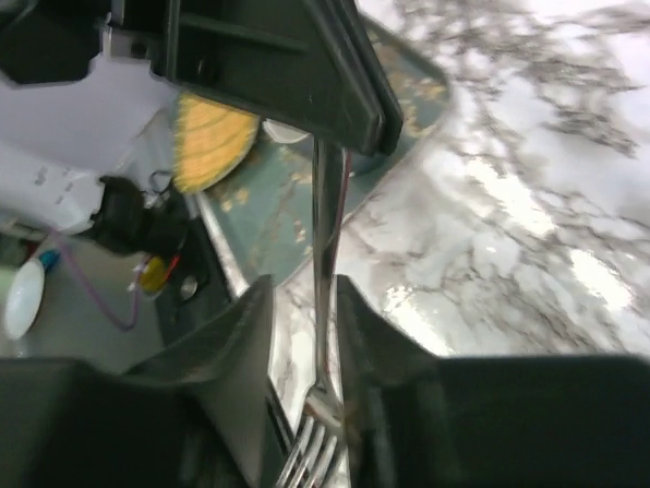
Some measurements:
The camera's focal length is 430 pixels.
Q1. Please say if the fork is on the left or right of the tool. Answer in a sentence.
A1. Pretty sure it's left.

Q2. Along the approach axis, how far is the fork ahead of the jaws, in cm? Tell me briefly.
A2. Looks like 0.8 cm.

